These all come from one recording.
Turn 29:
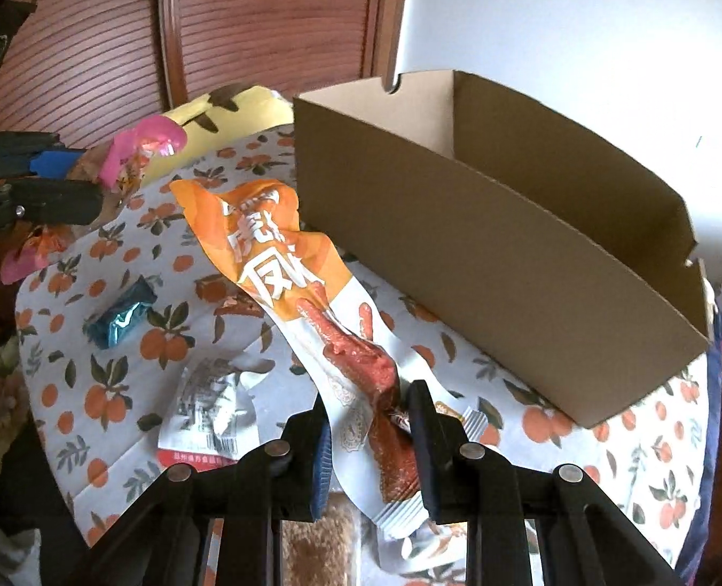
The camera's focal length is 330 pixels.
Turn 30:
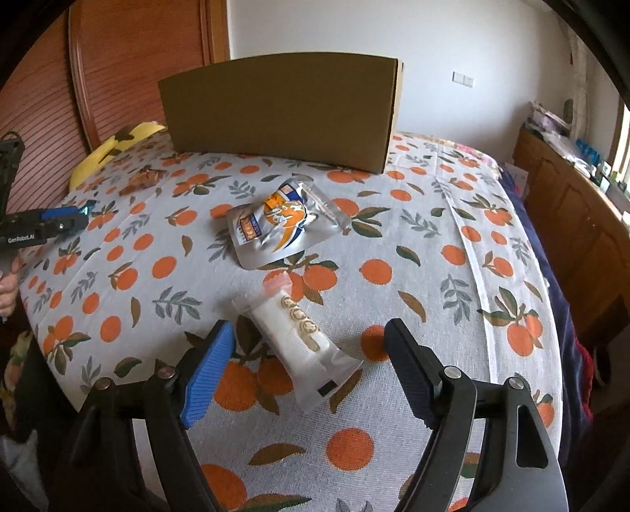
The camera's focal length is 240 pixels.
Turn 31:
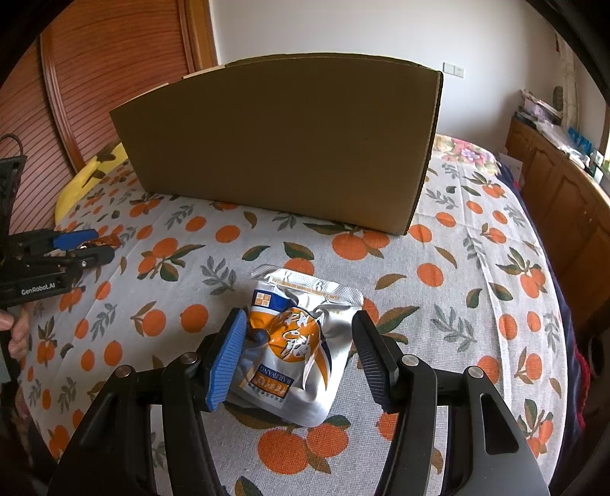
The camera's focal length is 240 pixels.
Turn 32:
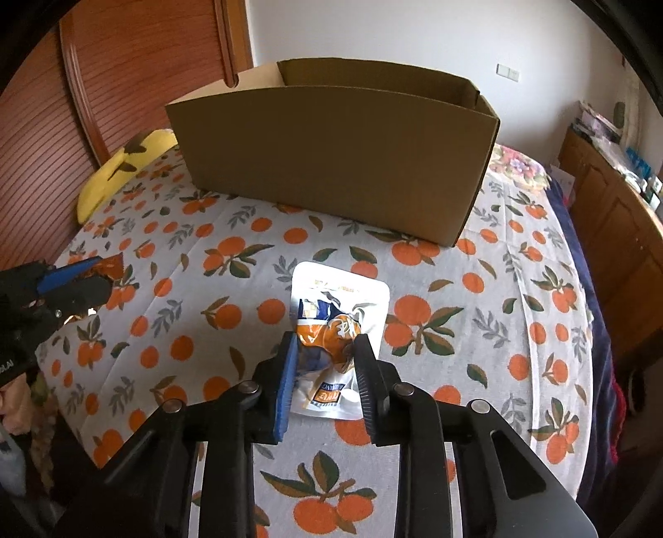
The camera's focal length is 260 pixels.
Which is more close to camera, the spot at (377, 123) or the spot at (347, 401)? spot at (347, 401)
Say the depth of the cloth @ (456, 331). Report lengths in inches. 6.4
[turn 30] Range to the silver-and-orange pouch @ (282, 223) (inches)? 6.5
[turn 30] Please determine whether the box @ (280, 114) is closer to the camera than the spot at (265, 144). yes
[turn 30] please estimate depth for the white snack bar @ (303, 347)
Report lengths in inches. 4.0
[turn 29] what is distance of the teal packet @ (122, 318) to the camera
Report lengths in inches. 8.1
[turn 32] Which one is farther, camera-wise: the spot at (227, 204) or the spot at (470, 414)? spot at (227, 204)
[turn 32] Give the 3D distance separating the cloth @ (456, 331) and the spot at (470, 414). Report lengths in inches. 4.4
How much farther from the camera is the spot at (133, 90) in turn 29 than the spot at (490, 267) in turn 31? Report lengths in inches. 14.2
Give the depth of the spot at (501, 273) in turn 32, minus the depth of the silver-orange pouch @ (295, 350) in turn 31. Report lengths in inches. 3.4
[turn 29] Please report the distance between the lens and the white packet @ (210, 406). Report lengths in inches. 6.6
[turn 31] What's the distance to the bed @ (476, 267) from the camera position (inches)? 5.7
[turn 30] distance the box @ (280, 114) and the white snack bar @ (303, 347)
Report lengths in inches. 8.8
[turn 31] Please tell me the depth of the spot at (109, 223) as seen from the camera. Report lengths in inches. 8.7
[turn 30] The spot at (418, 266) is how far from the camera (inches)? 5.9
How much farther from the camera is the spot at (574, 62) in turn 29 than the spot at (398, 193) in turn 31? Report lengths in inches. 38.5
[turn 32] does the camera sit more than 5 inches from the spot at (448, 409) no
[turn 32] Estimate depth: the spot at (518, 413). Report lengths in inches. 4.6
